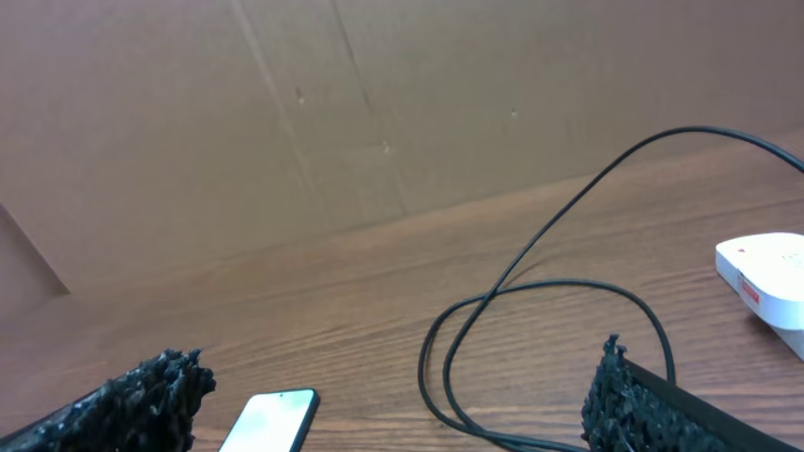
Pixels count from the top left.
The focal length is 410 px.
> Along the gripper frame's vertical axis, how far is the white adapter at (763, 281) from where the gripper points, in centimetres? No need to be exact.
down: 7
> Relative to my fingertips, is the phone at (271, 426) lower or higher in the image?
lower
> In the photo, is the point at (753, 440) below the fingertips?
yes
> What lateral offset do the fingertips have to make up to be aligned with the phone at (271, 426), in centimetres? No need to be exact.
left: 11
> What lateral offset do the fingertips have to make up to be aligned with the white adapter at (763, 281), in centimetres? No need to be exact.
right: 23
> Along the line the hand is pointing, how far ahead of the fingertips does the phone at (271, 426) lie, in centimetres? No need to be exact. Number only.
17
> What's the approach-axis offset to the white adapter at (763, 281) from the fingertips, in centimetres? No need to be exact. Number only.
15
